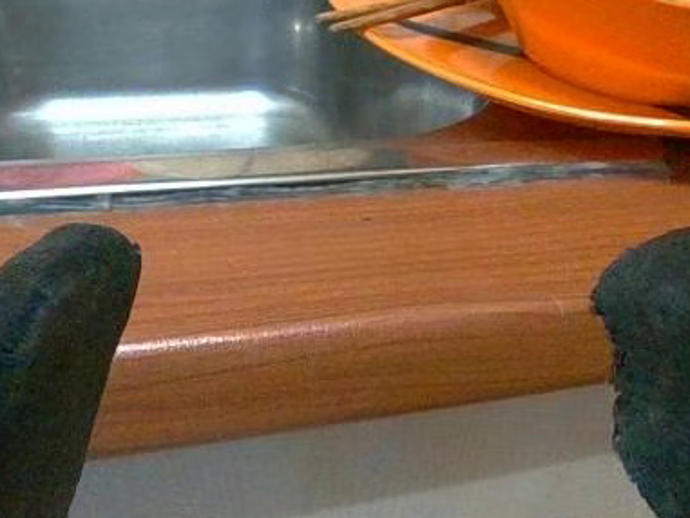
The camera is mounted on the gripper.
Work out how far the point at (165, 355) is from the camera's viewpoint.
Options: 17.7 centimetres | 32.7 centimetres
17.7 centimetres
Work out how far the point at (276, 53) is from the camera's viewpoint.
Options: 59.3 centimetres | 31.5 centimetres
59.3 centimetres
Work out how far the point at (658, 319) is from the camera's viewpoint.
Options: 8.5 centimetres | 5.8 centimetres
8.5 centimetres
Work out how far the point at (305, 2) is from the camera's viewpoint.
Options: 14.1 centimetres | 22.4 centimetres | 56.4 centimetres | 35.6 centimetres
56.4 centimetres
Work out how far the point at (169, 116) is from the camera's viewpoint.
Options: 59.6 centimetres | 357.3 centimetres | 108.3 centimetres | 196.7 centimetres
59.6 centimetres
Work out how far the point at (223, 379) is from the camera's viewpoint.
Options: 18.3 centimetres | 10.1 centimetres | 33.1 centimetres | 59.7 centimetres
18.3 centimetres
